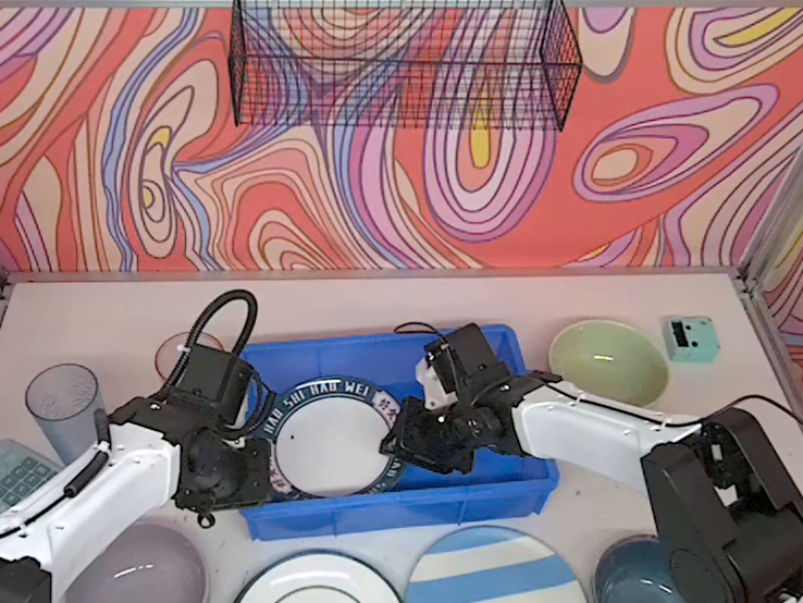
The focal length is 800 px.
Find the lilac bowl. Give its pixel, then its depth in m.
(145, 600), 0.869 m
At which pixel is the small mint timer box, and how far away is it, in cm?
(693, 339), 113.5 cm
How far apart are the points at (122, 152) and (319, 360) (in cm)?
40.7
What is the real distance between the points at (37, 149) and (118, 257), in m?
0.21
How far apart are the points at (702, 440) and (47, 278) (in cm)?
101.6
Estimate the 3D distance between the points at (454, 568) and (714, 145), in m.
0.70
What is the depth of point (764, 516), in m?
0.56
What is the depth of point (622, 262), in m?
1.29
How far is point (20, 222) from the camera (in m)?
1.20
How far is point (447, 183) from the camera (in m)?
1.18
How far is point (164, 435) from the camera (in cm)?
62.8
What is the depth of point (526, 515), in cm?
96.9
